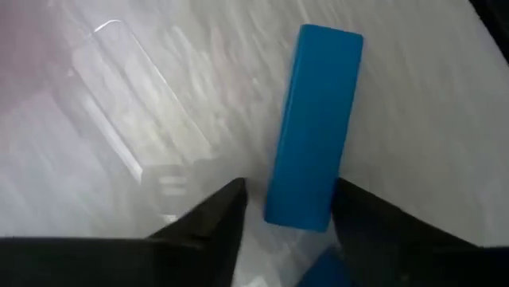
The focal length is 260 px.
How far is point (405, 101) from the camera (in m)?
0.11
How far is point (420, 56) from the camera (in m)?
0.11
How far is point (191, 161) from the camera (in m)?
0.11
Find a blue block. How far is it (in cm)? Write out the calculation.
Position in the image: (329, 47)
Endpoints: (294, 226), (333, 29)
Span in pixels = sqrt((333 - 294)^2 + (226 - 29)^2) = 201 px
Actual span ≈ 7.3 cm
Distance = focal length * actual span / span in pixels = 260 * 7.3 / 201 = 9.4 cm
